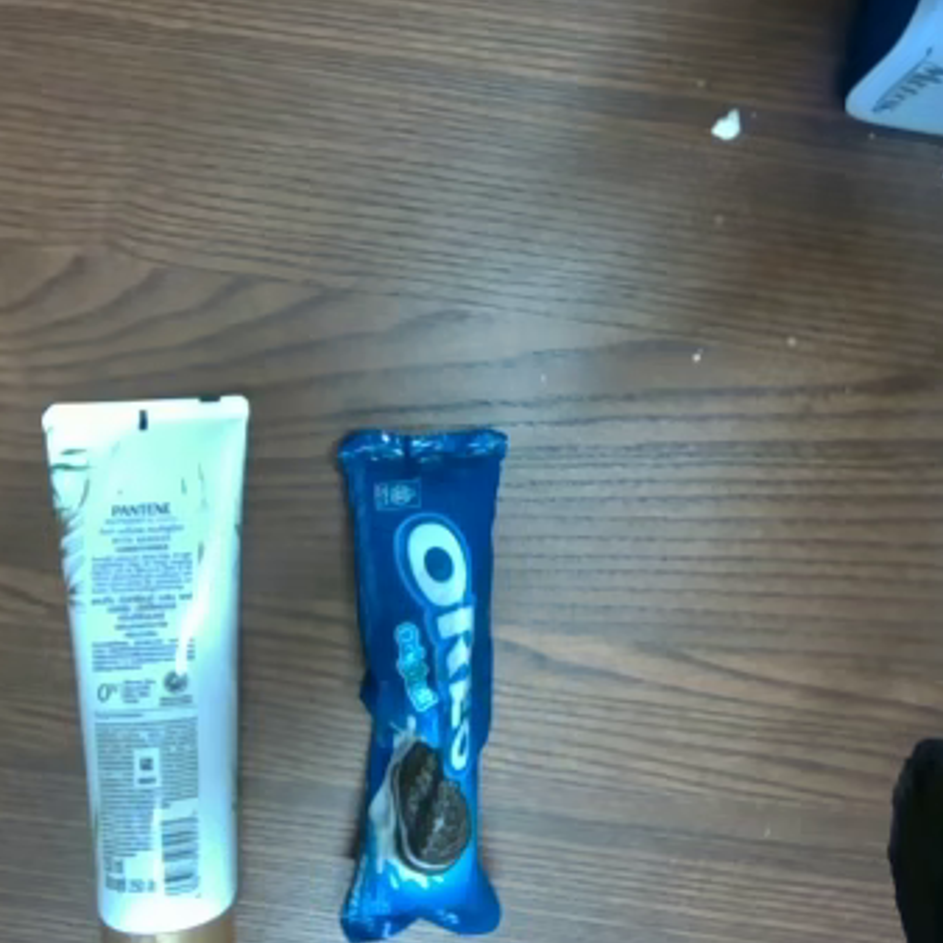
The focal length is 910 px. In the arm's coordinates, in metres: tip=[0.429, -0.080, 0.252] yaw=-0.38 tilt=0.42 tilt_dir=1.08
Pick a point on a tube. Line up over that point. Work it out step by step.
Tube: at (149, 456)
Where the gripper would land: (371, 544)
Gap right in the picture ≈ -0.082 m
Gap up in the picture ≈ 0.031 m
Picture right, in the arm's axes = (cos(yaw), sin(yaw)) = (cos(-0.38), sin(-0.38)) = (0.929, -0.371)
Picture up, in the arm's axes = (-sin(yaw), cos(yaw)) = (0.371, 0.929)
Move = gap right × picture right + gap up × picture up = -0.082 × (0.929, -0.371) + 0.031 × (0.371, 0.929) = (-0.065, 0.059) m
New position = tip + move = (0.429, -0.080) + (-0.065, 0.059) = (0.364, -0.021) m
Distance to move = √((-0.065)² + 0.059²) = 0.088 m
Lined up before moving (within 0.02 m)? 0.088 ≥ 0.02, so no
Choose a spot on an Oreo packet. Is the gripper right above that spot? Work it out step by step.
Oreo packet: at (419, 481)
Where the gripper would land: (371, 544)
Gap right in the picture ≈ 0.018 m
Gap up in the picture ≈ 0.023 m
Picture right, in the arm's axes = (cos(yaw), sin(yaw)) = (cos(-0.38), sin(-0.38)) = (0.929, -0.371)
Picture up, in the arm's axes = (-sin(yaw), cos(yaw)) = (0.371, 0.929)
Move = gap right × picture right + gap up × picture up = 0.018 × (0.929, -0.371) + 0.023 × (0.371, 0.929) = (0.025, 0.015) m
New position = tip + move = (0.429, -0.080) + (0.025, 0.015) = (0.454, -0.065) m
Distance to move = √(0.025² + 0.015²) = 0.029 m
Lined up (within 0.02 m)? 0.029 ≥ 0.02, so no
